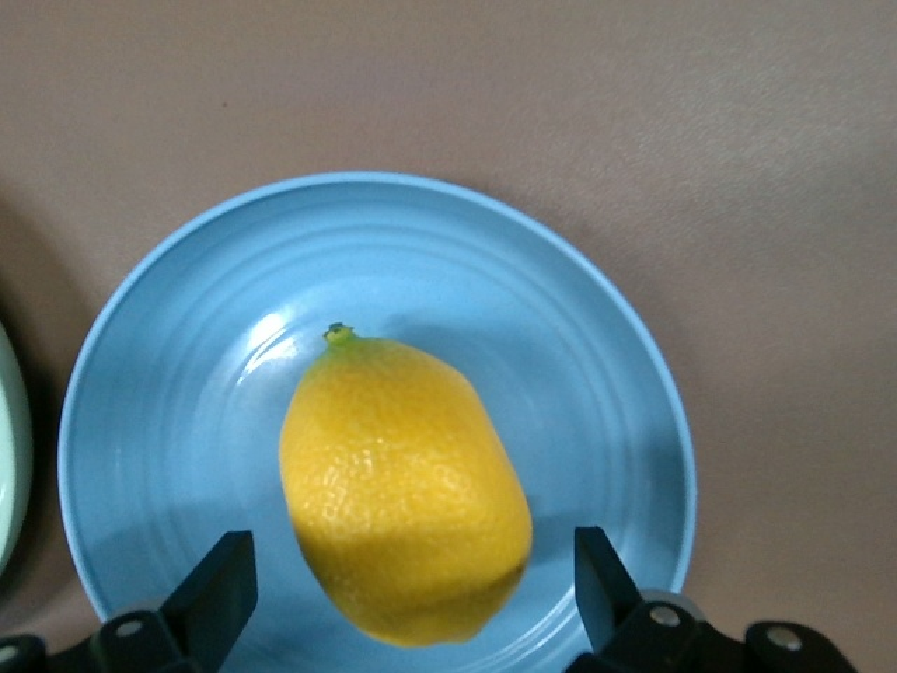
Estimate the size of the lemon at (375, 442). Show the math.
Actual size ≈ 8.8 cm
Edge pixels: (325, 336), (469, 639)
Size in the image = √((469 − 325)² + (639 − 336)²) = 335 px
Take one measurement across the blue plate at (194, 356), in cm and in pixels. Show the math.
Actual size ≈ 19.0 cm
Edge pixels: (62, 422), (686, 422)
Size in the image = 686 − 62 = 624 px
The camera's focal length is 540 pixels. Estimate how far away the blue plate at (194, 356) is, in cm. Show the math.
Distance from the camera = focal length × actual size / size in the image = 540 × 19.0 / 624 = 16.4 cm
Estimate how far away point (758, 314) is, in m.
0.172
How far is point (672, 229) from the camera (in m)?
0.171
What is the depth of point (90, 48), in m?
0.178
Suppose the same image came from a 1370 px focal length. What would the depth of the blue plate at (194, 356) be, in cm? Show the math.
Distance from the camera = focal length × actual size / size in the image = 1370 × 19.0 / 624 = 41.7 cm
